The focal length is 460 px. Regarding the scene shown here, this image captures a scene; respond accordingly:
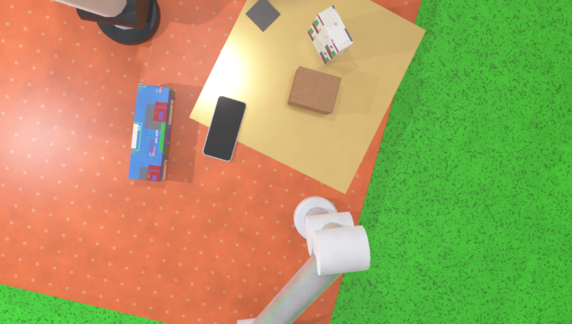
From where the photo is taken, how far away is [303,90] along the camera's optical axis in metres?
1.045

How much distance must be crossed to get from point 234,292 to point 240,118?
42.9cm

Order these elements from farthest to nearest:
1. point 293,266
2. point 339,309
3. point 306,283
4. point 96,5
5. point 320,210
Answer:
point 339,309 > point 293,266 > point 320,210 > point 306,283 > point 96,5

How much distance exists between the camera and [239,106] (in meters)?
1.102

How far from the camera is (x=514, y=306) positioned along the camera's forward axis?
1893mm

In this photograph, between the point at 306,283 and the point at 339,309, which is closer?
the point at 306,283

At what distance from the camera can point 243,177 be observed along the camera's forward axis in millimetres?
1120

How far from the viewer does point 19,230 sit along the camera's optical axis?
3.540 ft

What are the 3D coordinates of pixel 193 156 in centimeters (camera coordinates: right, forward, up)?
(-22.4, 110.6, 1.4)

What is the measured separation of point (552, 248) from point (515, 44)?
85.1 centimetres

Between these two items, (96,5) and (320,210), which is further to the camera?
(320,210)

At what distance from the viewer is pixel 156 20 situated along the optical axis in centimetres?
105.2

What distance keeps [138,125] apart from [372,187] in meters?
1.057

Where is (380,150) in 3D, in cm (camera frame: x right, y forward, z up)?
(37.5, 181.3, 4.4)

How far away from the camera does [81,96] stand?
107.7 centimetres

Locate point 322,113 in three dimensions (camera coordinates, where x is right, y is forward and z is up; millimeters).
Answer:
(88, 1112, 119)

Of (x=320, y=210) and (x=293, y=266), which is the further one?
(x=293, y=266)

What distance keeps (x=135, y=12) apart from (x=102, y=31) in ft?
0.589

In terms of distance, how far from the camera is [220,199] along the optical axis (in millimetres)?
1117

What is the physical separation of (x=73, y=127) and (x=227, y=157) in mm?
367

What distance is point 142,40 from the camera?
3.491 feet

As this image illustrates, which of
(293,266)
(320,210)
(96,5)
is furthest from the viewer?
(293,266)

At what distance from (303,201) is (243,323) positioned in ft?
1.025
